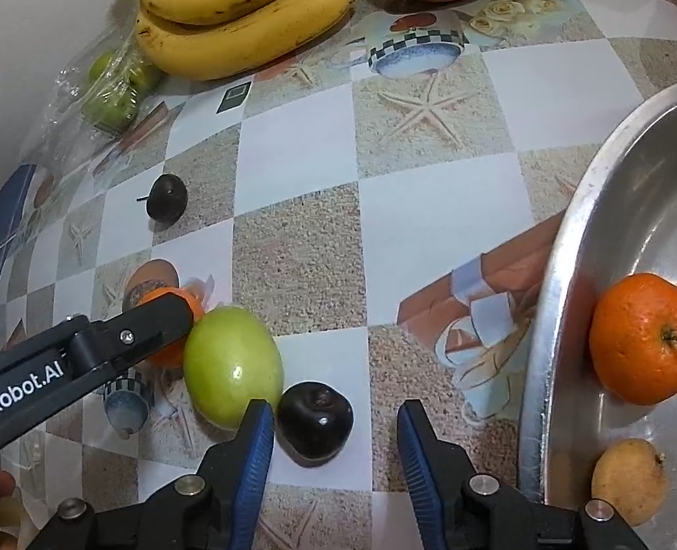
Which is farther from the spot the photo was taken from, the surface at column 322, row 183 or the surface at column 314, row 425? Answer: The surface at column 322, row 183 is further.
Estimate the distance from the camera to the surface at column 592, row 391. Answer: 3.8 inches.
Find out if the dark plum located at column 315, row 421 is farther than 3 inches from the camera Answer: yes
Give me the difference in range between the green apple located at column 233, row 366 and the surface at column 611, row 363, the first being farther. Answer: 1.6 inches more distance.
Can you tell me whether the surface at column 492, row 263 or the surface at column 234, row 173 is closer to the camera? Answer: The surface at column 492, row 263 is nearer.
